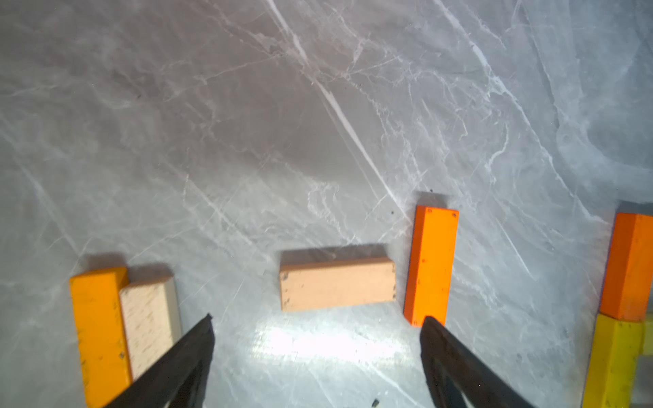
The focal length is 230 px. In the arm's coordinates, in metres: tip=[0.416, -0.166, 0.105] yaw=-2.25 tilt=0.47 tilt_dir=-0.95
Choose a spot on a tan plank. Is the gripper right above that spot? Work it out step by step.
Tan plank: at (320, 285)
Going straight down, the gripper lands at: (305, 271)
Gap right in the image ≈ 0.011 m
Gap up in the image ≈ -0.010 m
Image right, in the arm's axes = (cos(yaw), sin(yaw)) = (cos(-2.25), sin(-2.25)) = (-0.628, -0.778)
Image up, in the arm's axes = (-sin(yaw), cos(yaw)) = (0.778, -0.628)
Move = gap right × image right + gap up × image up = 0.011 × (-0.628, -0.778) + (-0.010) × (0.778, -0.628) = (-0.015, -0.002) m
Target = tip + move = (0.416, -0.166) + (-0.015, -0.002) = (0.401, -0.168) m
Length of the move = √((-0.015)² + (-0.002)²) = 0.015 m
Lined up (within 0.02 m)? 0.015 < 0.02, so yes
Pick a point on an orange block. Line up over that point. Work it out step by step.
Orange block: at (436, 221)
Going straight down, the gripper lands at: (305, 271)
Gap right in the image ≈ 0.103 m
Gap up in the image ≈ 0.033 m
Image right, in the arm's axes = (cos(yaw), sin(yaw)) = (cos(-2.25), sin(-2.25)) = (-0.628, -0.778)
Image up, in the arm's axes = (-sin(yaw), cos(yaw)) = (0.778, -0.628)
Move = gap right × image right + gap up × image up = 0.103 × (-0.628, -0.778) + 0.033 × (0.778, -0.628) = (-0.039, -0.101) m
Target = tip + move = (0.416, -0.166) + (-0.039, -0.101) = (0.377, -0.267) m
Length of the move = √((-0.039)² + (-0.101)²) = 0.108 m
Already lined up (within 0.02 m)? 0.108 ≥ 0.02, so no
